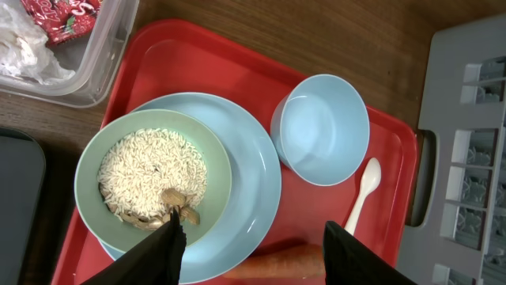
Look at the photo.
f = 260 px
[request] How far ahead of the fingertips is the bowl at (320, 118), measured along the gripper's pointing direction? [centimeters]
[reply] about 23.5 centimeters
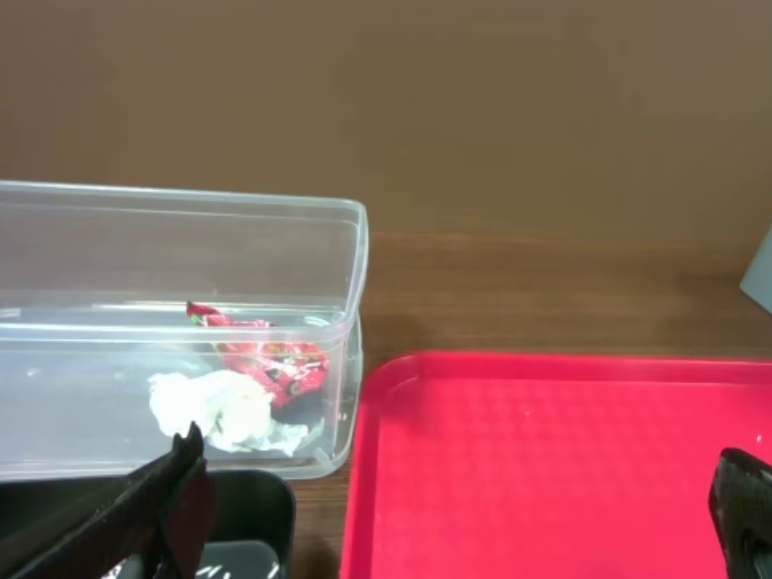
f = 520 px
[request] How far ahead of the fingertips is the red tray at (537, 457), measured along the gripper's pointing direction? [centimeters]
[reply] about 17.6 centimeters
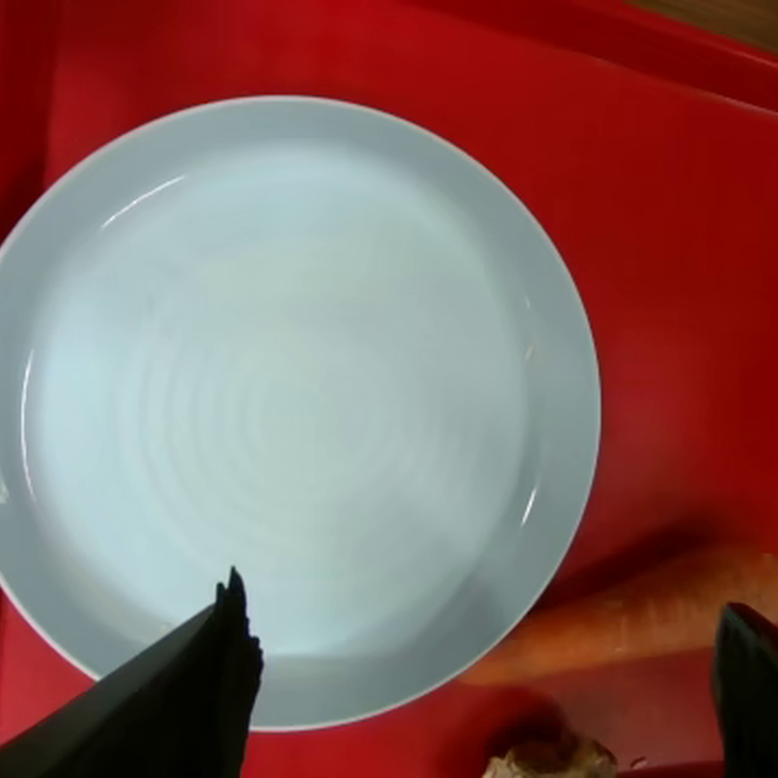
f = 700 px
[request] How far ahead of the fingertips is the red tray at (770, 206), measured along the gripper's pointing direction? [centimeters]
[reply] about 22.5 centimeters
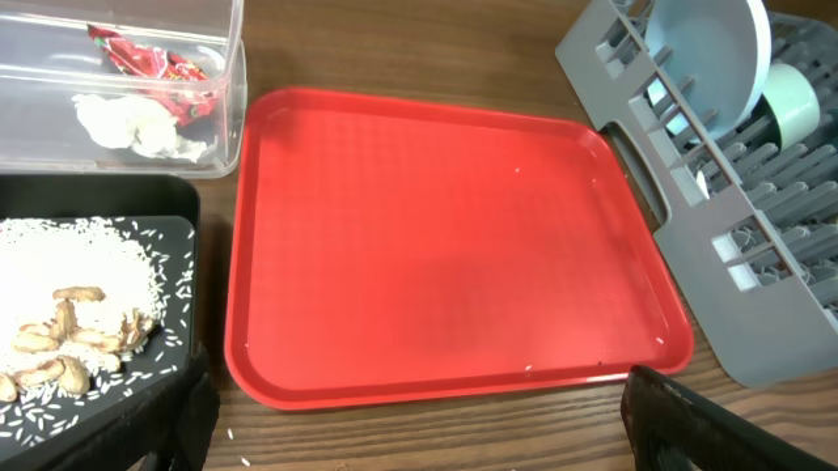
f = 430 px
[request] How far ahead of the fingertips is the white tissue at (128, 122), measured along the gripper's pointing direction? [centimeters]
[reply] about 24.5 centimeters
